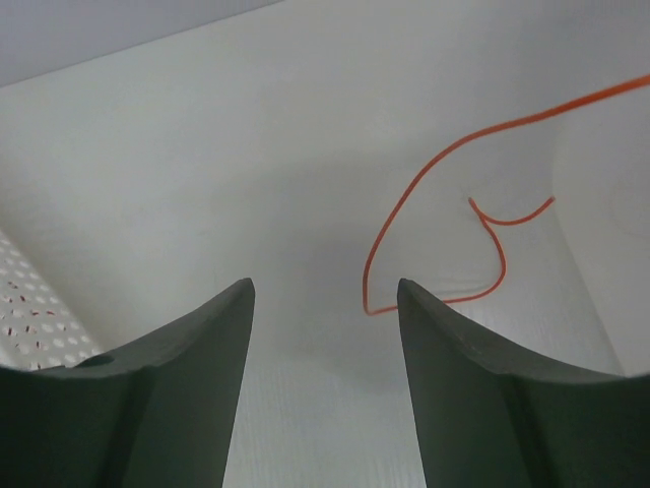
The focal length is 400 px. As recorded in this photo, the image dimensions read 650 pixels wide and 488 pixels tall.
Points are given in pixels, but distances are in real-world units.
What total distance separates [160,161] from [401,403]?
21.4 centimetres

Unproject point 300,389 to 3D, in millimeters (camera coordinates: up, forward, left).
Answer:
(-81, 229, 15)

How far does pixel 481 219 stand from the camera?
8.64 inches

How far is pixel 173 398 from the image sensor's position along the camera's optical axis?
0.246 ft

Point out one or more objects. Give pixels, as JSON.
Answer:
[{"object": "single thin orange-red cable", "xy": [402, 200]}]

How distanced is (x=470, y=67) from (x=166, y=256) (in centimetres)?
21.9

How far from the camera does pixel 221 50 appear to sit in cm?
26.3

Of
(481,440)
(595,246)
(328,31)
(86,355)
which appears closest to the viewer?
(481,440)

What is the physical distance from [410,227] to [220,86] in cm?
15.5

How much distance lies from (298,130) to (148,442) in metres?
0.210

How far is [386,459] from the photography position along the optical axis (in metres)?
0.216

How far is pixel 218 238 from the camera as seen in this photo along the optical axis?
0.819 feet

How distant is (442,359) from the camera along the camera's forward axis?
0.092 meters

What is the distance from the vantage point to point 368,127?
0.781ft

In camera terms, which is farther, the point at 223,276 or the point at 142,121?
the point at 142,121

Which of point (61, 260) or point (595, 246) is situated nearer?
point (595, 246)

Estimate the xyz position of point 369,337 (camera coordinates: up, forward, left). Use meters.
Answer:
(-0.050, 0.225, -0.024)

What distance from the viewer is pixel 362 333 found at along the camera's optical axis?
0.226 m
